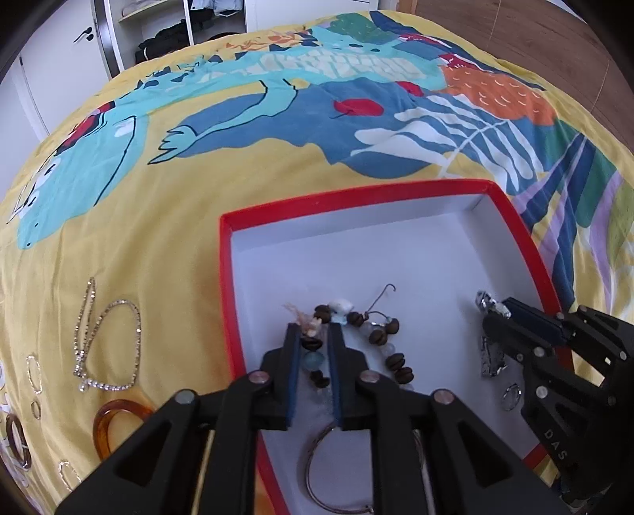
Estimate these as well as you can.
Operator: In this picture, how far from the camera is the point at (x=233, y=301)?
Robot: The camera is 11.5 centimeters from the point at (x=233, y=301).
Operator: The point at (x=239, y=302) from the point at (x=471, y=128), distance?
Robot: About 35.6 centimeters apart.
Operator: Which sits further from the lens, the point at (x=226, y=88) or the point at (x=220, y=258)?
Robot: I'd go with the point at (x=226, y=88).
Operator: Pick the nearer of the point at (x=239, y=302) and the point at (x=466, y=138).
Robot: I'd say the point at (x=239, y=302).
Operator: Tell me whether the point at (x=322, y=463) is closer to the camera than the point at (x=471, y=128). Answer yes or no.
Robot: yes
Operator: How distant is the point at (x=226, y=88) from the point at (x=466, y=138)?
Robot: They're about 34.0 centimeters apart.
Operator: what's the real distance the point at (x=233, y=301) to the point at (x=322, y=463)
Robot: approx 10.0 centimeters
